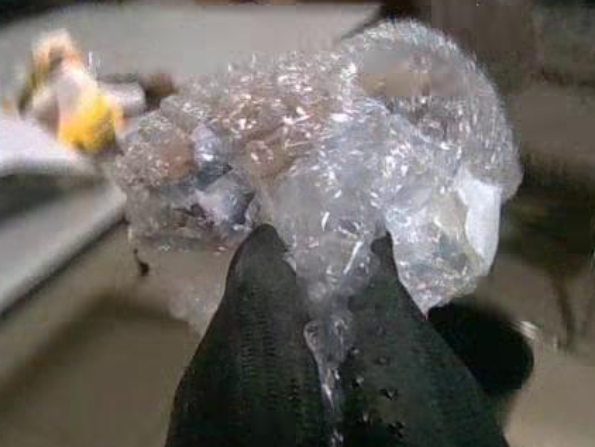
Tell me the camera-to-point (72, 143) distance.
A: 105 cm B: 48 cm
B
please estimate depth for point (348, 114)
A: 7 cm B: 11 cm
B
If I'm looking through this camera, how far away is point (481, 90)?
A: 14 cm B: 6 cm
A
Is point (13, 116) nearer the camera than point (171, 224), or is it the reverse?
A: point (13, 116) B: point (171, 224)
B
